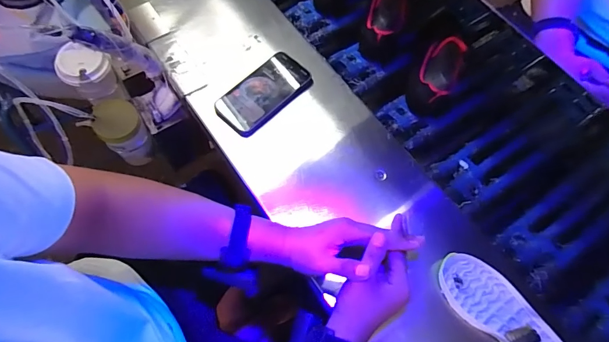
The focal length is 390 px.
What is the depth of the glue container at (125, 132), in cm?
70.9
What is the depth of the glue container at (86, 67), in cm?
72.7
